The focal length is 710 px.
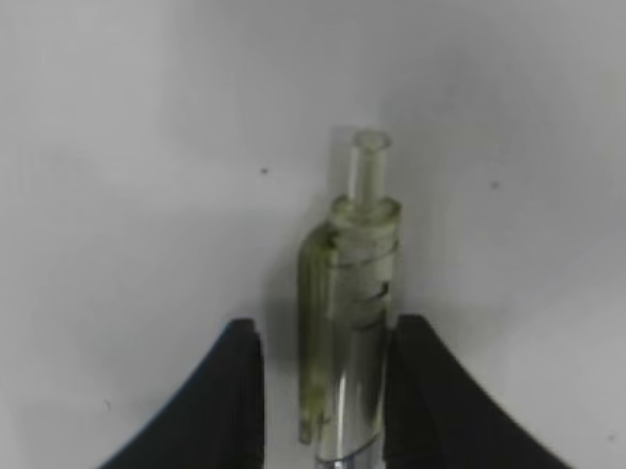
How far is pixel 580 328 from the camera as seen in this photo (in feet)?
0.41

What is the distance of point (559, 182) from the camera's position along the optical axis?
11.4 centimetres

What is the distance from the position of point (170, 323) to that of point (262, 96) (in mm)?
44

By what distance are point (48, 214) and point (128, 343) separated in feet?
0.09

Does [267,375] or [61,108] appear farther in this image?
[267,375]

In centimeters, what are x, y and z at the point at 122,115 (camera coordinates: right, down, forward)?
(-2.9, -1.8, 10.9)

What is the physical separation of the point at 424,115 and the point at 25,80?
2.38 inches

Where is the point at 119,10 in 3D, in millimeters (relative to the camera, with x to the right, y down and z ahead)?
(-28, -32, 102)

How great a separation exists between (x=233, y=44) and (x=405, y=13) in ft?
0.08

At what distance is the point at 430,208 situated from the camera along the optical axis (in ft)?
0.38

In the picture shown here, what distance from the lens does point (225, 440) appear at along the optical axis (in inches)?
3.31

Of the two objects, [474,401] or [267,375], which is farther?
[267,375]

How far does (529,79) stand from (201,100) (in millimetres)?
50

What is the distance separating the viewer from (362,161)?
0.11 meters

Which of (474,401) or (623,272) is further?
(623,272)

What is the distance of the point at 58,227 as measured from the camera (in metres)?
0.12

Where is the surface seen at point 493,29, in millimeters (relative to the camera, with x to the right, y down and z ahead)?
(26, -30, 103)

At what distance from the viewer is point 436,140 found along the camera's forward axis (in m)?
0.11

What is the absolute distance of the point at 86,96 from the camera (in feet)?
0.35

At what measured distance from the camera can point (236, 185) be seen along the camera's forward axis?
0.375 feet

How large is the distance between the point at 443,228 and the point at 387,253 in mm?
12
